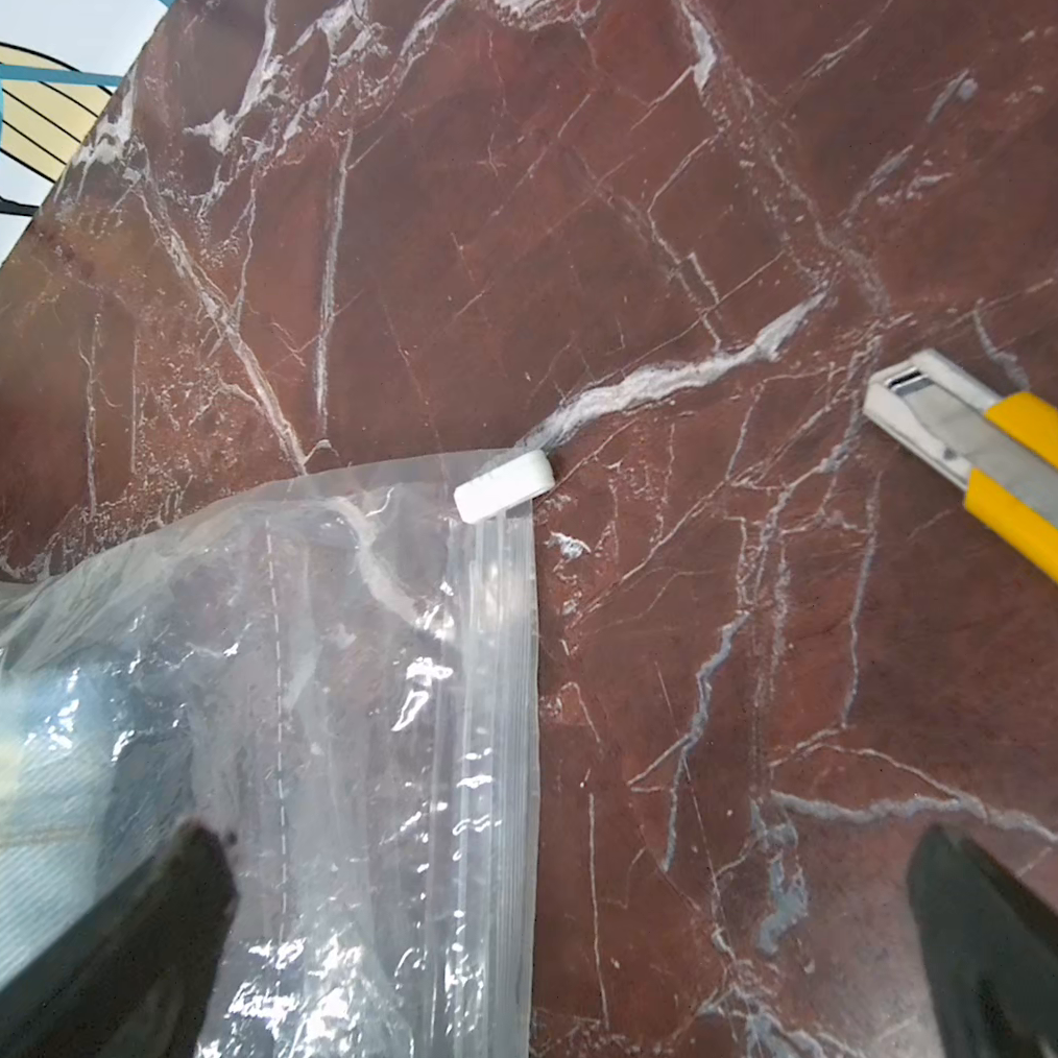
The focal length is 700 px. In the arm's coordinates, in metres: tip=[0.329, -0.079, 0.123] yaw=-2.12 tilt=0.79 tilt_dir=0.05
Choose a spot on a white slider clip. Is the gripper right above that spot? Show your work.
White slider clip: at (504, 488)
Where the gripper would land: (772, 726)
Offset right in the image ≈ -0.081 m
Offset up in the image ≈ 0.063 m
Image right, in the arm's axes = (cos(yaw), sin(yaw)) = (cos(-2.12), sin(-2.12)) = (-0.522, -0.853)
Image up, in the arm's axes = (-sin(yaw), cos(yaw)) = (0.853, -0.522)
Move = offset right × image right + offset up × image up = -0.081 × (-0.522, -0.853) + 0.063 × (0.853, -0.522) = (0.096, 0.036) m
New position = tip + move = (0.329, -0.079) + (0.096, 0.036) = (0.425, -0.043) m
Distance to move = √(0.096² + 0.036²) = 0.103 m
Lined up (within 0.02 m)? 0.103 ≥ 0.02, so no
